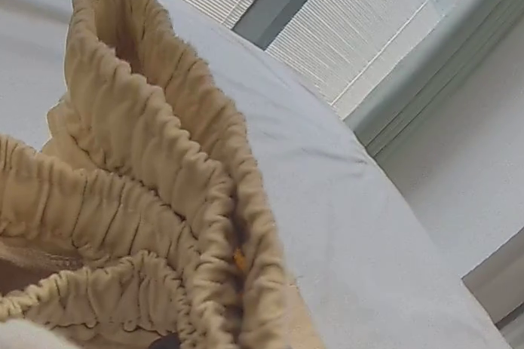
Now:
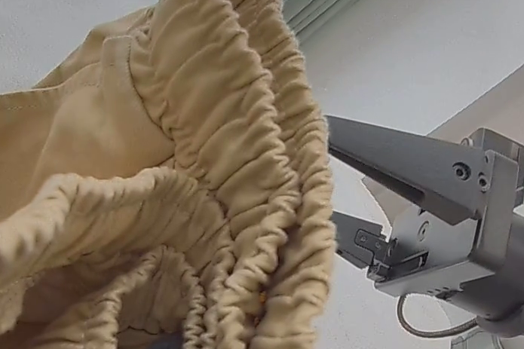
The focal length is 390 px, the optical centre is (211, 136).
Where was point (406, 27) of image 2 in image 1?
[493, 122]
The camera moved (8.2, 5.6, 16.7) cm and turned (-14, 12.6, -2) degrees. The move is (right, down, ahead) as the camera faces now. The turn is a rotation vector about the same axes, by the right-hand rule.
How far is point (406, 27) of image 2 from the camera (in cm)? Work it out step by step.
In image 1: (493, 122)
Lens distortion: too large to triangulate
Estimated depth ≈ 170.4 cm
